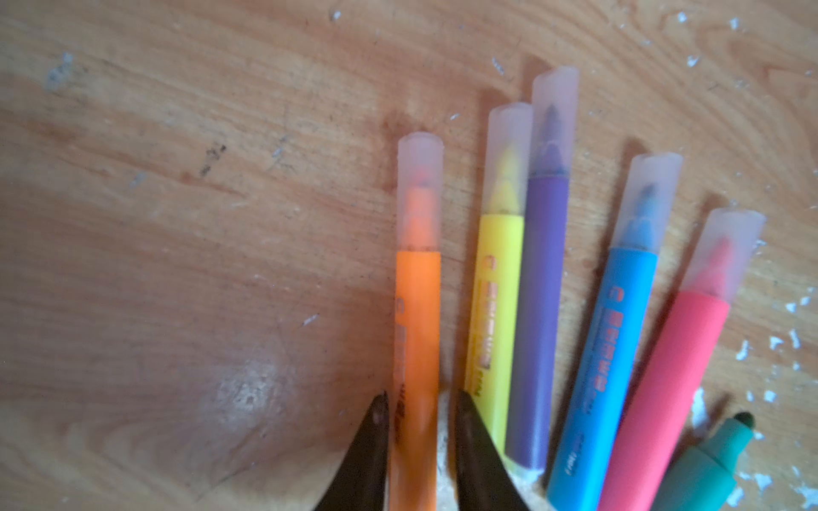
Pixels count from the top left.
To make the orange pen at (413,442) bump the translucent pen cap at (646,206) by a sideways shove, should the shove go leftward or rightward, as the camera sees it?
rightward
Which side of the translucent pen cap at (646,206) is its near side to the gripper, left or right, as the camera sees it?
left
